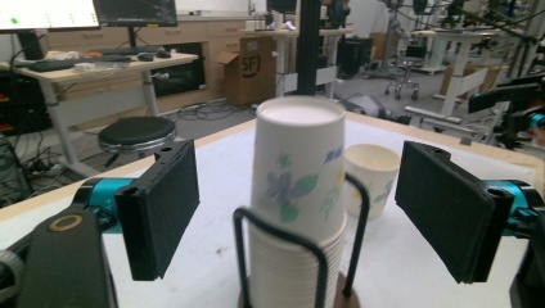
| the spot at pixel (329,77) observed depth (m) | 2.78 |
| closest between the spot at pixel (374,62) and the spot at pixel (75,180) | spot at pixel (75,180) |
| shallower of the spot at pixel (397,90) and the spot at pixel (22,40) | spot at pixel (22,40) |
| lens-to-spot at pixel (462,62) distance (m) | 2.28 |
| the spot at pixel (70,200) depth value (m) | 0.40 |
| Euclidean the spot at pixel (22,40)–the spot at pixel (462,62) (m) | 2.94 |
